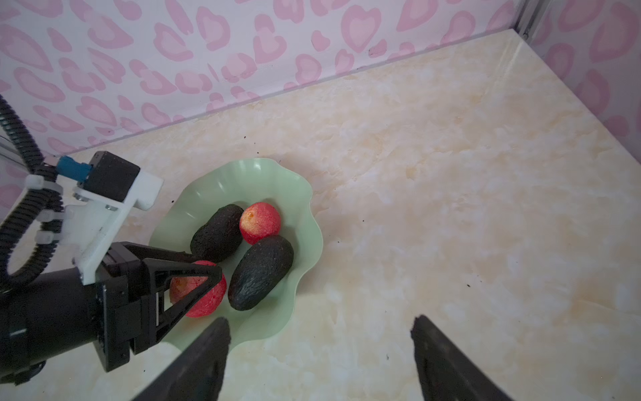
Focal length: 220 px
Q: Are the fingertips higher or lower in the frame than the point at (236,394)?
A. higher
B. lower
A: A. higher
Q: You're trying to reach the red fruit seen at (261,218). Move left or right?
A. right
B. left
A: B. left
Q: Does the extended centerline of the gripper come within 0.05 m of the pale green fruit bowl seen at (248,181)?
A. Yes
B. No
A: B. No
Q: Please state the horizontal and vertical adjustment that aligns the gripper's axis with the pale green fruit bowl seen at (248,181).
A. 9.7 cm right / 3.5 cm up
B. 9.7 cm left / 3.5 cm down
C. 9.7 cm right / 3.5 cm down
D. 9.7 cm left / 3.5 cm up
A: B. 9.7 cm left / 3.5 cm down
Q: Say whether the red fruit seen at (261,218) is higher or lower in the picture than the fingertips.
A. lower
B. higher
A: B. higher
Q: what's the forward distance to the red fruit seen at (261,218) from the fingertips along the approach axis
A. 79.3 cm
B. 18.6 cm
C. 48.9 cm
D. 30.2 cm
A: B. 18.6 cm
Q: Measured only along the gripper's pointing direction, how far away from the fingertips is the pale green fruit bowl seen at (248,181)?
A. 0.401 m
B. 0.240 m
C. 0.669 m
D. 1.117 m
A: B. 0.240 m
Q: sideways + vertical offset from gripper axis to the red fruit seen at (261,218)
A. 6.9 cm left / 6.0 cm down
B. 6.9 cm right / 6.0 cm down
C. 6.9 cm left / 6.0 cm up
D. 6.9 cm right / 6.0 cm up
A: A. 6.9 cm left / 6.0 cm down
